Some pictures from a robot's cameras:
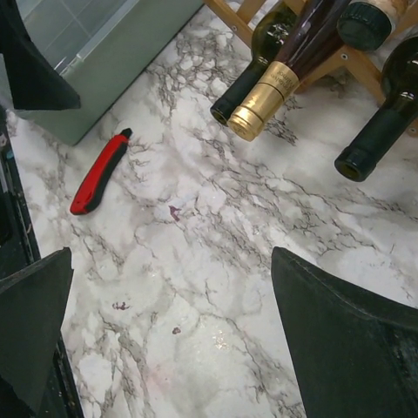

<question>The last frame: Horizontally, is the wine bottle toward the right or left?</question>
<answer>right</answer>
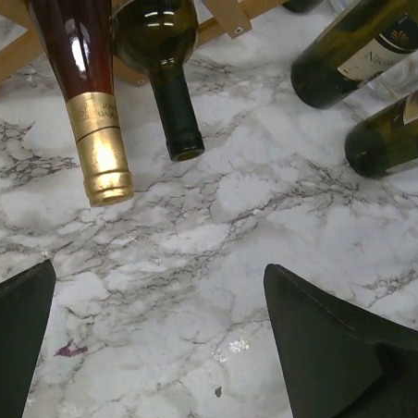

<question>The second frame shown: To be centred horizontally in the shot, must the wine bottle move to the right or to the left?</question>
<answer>right</answer>
